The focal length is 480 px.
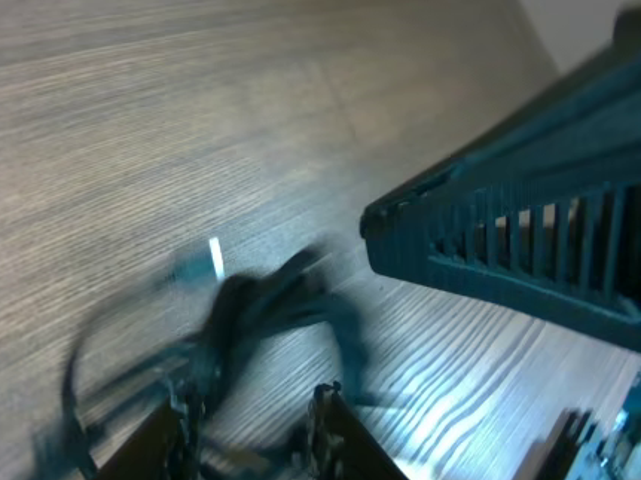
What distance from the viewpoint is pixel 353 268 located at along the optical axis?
1.348ft

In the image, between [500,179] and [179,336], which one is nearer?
[500,179]

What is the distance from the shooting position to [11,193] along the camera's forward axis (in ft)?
0.86

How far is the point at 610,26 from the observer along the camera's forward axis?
70.9 centimetres

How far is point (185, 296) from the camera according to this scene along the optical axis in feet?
1.03

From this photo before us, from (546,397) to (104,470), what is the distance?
0.55 metres

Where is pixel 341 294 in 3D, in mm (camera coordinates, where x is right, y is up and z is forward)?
(15, -44, 395)

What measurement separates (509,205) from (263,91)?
33.0cm

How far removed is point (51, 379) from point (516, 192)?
0.26 meters

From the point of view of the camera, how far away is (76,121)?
30.0 cm

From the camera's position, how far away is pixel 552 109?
0.11 meters

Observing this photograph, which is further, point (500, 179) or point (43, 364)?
point (43, 364)

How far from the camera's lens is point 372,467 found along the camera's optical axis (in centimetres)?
6.4

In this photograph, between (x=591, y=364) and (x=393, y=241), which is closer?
(x=393, y=241)

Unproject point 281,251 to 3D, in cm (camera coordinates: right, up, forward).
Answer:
(-3.1, -0.9, 37.1)

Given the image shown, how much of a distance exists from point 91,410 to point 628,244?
0.864ft

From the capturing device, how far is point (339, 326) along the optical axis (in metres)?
0.39

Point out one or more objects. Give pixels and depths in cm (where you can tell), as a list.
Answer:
- silver-tipped plug [216,254]: 33.6 cm
- blurred cables [249,308]
